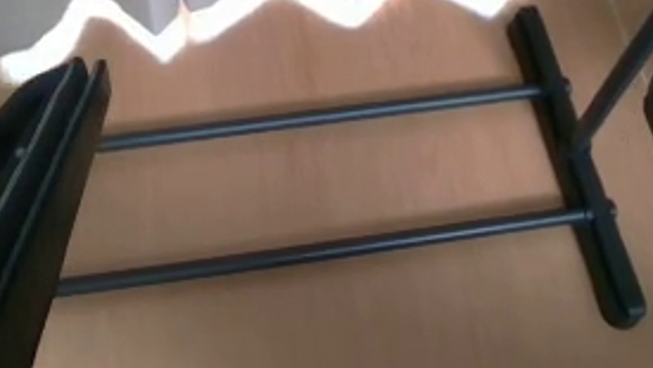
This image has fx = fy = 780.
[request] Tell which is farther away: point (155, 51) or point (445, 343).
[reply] point (155, 51)
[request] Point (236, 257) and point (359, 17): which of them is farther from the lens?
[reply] point (359, 17)
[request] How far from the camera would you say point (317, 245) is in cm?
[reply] 85.5
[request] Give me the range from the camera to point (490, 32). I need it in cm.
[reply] 100.7
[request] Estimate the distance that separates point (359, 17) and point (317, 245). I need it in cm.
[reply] 33.0
